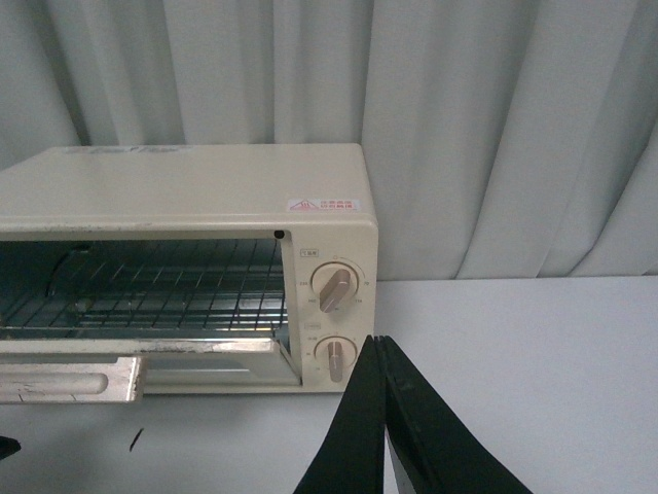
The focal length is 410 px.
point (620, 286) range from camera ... 568 mm
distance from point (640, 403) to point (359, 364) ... 458 mm
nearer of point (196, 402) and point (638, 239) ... point (196, 402)
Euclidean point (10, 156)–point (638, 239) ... 787 mm
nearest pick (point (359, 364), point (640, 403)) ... point (359, 364)
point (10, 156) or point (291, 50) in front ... point (291, 50)
